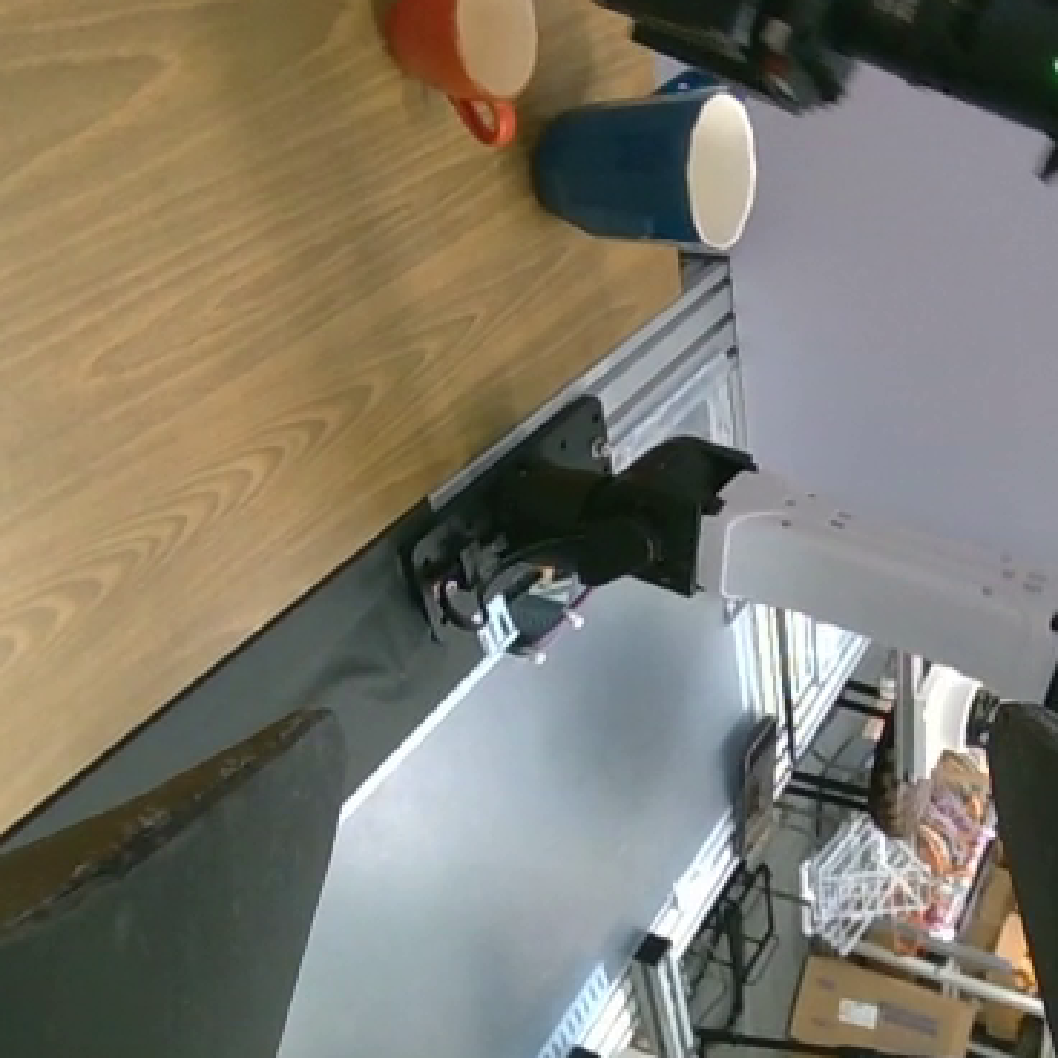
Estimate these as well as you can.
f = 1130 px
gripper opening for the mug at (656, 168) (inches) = 3
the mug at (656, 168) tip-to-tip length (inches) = 5
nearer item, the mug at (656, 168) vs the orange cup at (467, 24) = orange cup
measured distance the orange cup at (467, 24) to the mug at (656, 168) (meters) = 0.13
